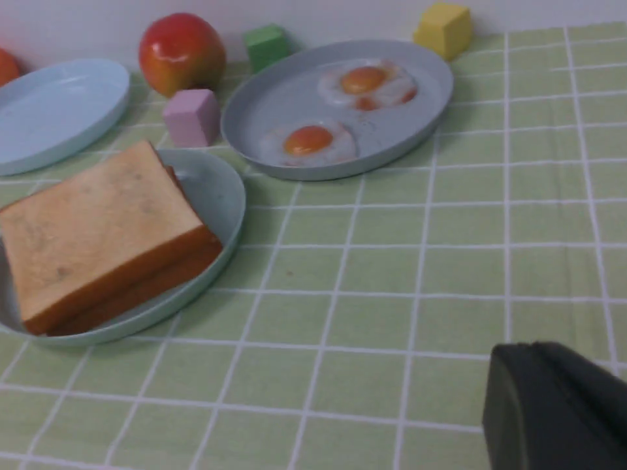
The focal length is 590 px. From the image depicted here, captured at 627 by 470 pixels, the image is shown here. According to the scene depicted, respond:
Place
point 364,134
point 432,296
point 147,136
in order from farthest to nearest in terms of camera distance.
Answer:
point 147,136, point 364,134, point 432,296

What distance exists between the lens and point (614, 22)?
514 millimetres

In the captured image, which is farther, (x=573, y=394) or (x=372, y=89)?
(x=372, y=89)

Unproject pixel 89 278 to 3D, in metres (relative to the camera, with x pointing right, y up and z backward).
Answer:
(-0.131, -0.025, -0.341)

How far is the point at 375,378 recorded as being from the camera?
0.999ft

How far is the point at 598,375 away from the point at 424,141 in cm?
36.2

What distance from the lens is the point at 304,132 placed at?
46.3cm

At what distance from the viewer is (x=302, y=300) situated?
1.161 ft

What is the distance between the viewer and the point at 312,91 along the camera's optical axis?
525 mm

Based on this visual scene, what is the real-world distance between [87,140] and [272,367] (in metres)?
0.321

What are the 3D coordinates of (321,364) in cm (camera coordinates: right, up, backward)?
(0.4, -7.0, -31.7)

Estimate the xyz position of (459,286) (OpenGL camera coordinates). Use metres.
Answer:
(0.083, -0.029, -0.339)

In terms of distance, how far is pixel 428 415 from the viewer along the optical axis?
28.4 centimetres

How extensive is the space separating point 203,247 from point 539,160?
23.0 cm

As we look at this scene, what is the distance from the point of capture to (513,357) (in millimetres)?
103

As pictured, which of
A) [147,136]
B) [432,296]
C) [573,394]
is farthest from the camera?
[147,136]

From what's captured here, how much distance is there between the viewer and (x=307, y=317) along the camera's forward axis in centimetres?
34.3

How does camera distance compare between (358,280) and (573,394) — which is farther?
(358,280)

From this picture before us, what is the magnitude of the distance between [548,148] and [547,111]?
44 mm

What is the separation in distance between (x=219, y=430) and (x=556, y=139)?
0.972 feet

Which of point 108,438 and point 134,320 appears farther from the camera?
point 134,320

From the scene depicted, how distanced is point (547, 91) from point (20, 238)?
0.392m

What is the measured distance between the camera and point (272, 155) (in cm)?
46.2
